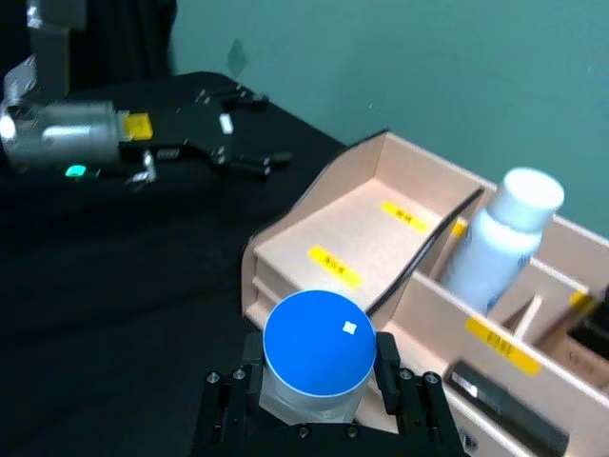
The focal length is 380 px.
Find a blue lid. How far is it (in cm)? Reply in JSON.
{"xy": [320, 338], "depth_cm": 15.3}
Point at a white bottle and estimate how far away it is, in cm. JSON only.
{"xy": [500, 242], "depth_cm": 23.4}
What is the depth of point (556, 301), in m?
0.270
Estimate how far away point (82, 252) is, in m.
0.385
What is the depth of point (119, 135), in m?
0.303
